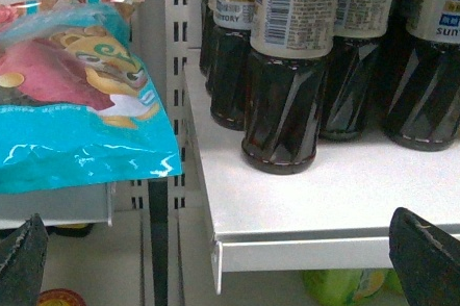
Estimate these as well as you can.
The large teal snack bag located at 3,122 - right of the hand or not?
nope
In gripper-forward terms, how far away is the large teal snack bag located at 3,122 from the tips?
5.4 inches
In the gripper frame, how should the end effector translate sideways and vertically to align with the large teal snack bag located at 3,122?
left 4.3 inches / down 1.6 inches
